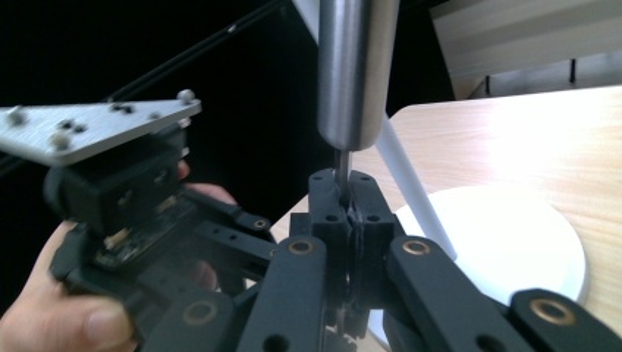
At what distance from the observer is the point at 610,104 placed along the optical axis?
0.380m

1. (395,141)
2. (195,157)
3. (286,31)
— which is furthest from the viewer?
(286,31)

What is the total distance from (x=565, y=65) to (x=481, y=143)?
5.651 ft

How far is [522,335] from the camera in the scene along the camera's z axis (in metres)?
0.054

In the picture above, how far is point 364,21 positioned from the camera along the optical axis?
69 mm

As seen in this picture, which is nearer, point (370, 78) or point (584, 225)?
point (370, 78)

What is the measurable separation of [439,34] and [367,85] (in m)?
1.855

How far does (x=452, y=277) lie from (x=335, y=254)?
1.25 inches

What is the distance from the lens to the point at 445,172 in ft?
1.458

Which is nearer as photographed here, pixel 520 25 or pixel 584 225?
pixel 584 225

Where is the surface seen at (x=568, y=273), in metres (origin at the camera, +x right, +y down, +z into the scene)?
(0.198, 0.075, 0.243)

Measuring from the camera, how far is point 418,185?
27.0cm

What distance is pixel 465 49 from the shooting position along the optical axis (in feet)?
5.300

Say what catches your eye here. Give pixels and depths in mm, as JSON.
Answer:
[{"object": "thick handle", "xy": [357, 69], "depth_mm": 75}]

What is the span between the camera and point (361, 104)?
79mm

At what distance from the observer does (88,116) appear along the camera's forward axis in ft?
0.445

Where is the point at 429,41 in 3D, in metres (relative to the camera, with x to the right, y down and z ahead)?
(0.470, -0.531, 1.259)

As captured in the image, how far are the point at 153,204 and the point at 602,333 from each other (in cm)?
16.3
